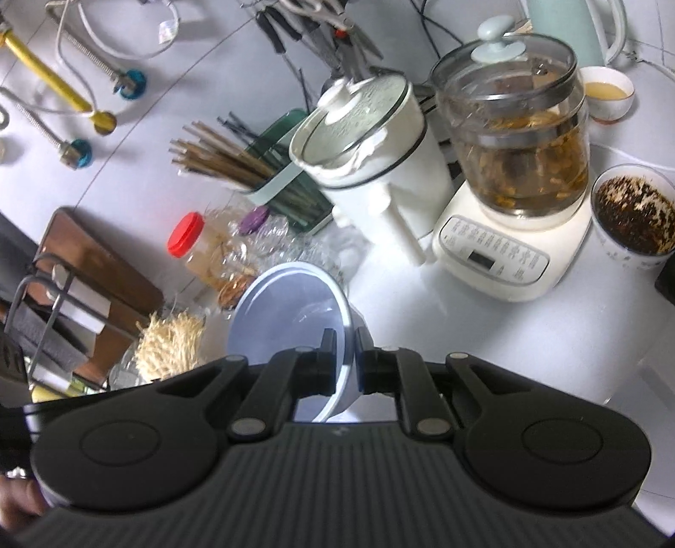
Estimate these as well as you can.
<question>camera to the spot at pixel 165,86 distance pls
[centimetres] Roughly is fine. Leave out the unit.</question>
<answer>40</answer>
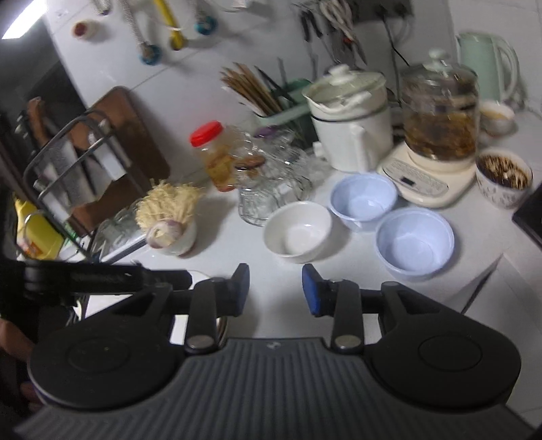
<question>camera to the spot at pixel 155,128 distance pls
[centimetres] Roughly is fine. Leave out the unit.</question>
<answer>61</answer>
